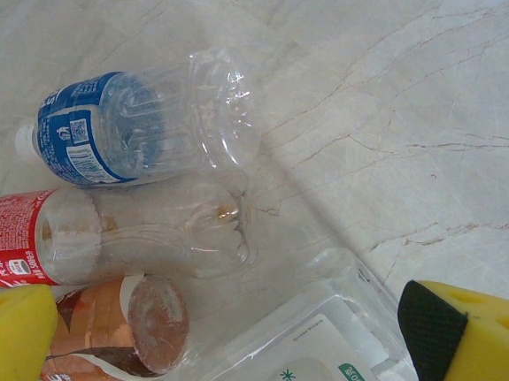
Ranked by vertical place in the image, with rank 1 nearest the top edge, which of the red-labelled bottle at 76,243 or the blue-labelled bottle at 147,125 has the lower-numbered rank? -> The blue-labelled bottle
If the left side of the image is trimmed away right up to the gripper, is the red-labelled bottle at 76,243 removed? -> Yes
Suppose the blue-labelled bottle at 147,125 gets bumped rightward in the photo. Does that move it toward the centre? -> Yes
Is the blue-labelled bottle at 147,125 lost if only the right half of the frame is kept? -> Yes
